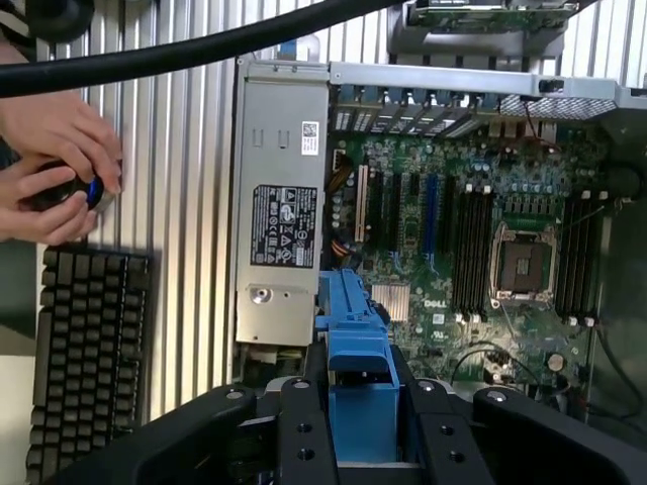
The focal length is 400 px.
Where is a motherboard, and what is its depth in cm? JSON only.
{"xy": [475, 231], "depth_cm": 46.6}
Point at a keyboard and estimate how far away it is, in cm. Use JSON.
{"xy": [87, 354], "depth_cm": 46.2}
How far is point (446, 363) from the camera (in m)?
0.481
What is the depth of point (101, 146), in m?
0.452
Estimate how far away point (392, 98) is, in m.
0.333
